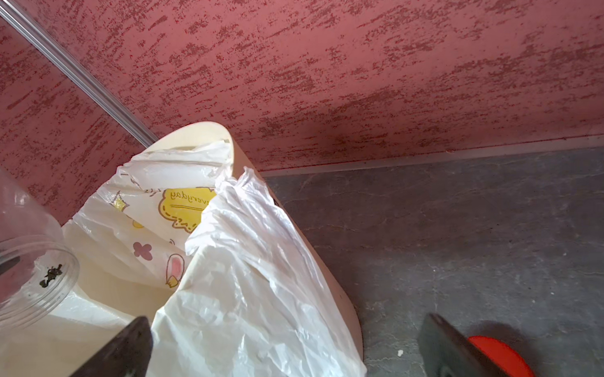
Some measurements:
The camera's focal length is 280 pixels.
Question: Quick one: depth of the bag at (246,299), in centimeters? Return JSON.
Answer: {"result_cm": 15.1}

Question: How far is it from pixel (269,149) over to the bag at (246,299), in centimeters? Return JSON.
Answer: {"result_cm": 53.2}

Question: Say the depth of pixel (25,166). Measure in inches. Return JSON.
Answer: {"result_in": 22.9}

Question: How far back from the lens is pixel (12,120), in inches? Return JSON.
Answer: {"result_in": 22.1}

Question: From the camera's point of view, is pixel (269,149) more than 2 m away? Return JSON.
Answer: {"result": false}

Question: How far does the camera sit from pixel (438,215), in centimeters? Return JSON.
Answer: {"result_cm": 41.9}

